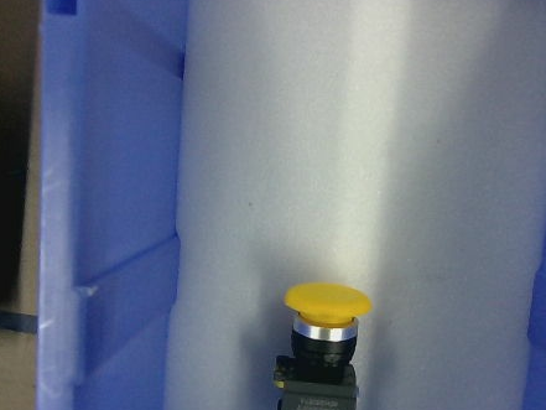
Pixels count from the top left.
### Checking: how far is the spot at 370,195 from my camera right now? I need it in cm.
26.7 cm

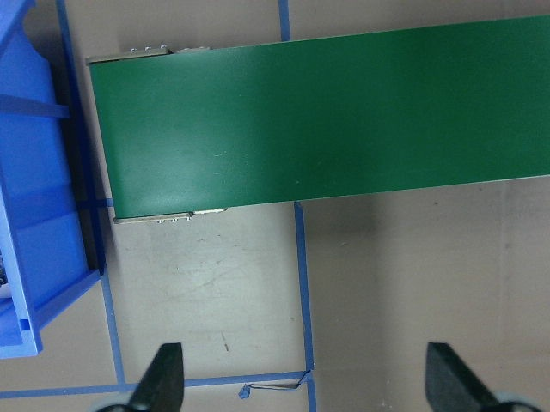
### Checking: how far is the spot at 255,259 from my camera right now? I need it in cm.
47.5 cm

